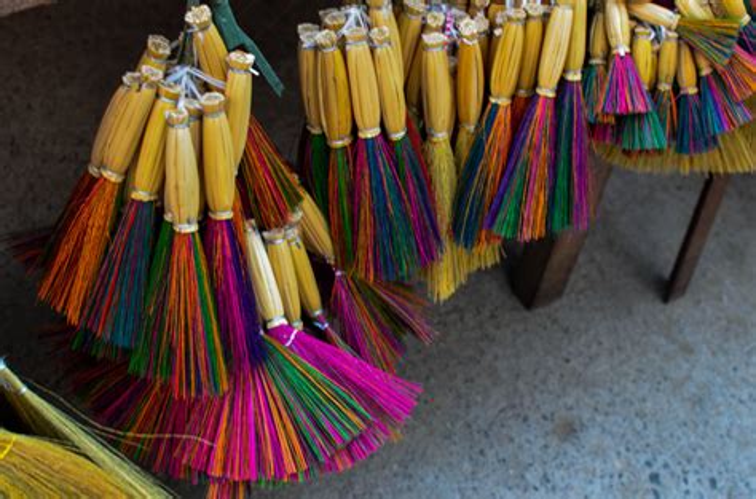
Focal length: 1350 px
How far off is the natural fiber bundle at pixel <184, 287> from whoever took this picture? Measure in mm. It's 1086 millimeters away.
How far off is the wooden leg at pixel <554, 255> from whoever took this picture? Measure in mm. It's 1706 millimeters away.
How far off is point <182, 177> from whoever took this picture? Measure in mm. It's 1057 millimeters away.
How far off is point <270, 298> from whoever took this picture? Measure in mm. It's 1171 millimeters away.
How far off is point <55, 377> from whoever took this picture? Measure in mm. It's 1568 millimeters away.
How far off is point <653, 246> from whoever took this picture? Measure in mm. It's 1948 millimeters away.
